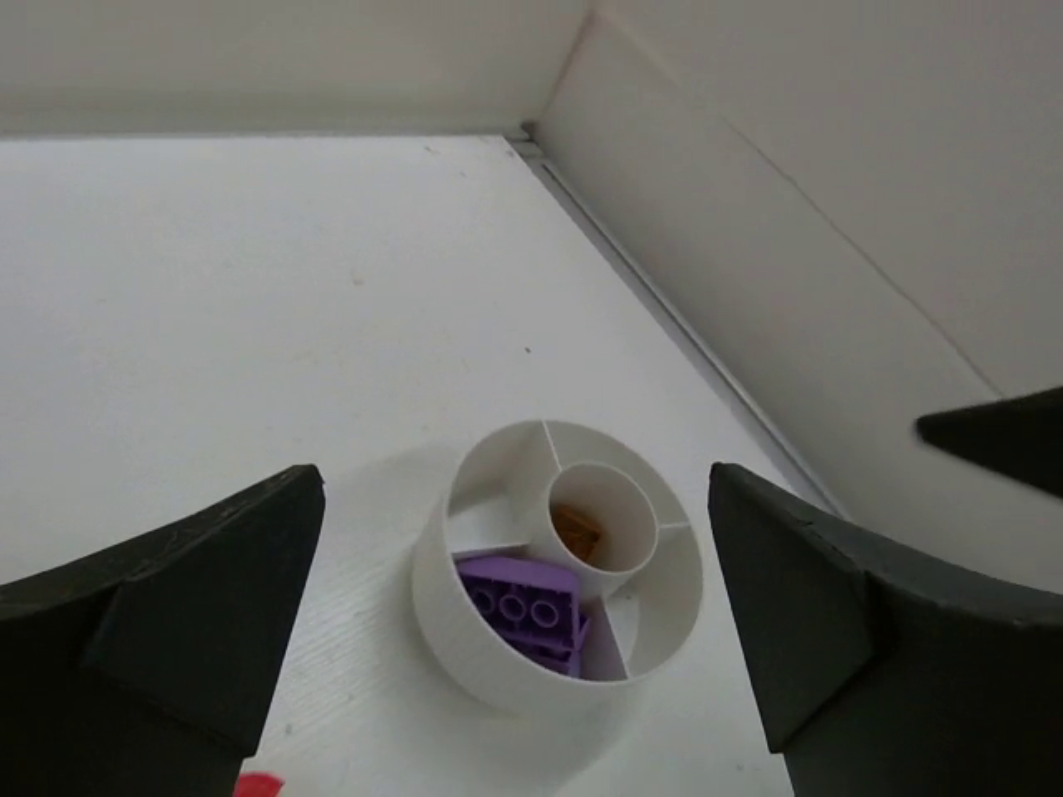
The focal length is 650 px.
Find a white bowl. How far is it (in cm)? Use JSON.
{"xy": [640, 605], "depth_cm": 39.8}
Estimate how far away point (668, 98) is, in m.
0.667
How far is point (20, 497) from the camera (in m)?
0.331
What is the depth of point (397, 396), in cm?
46.3
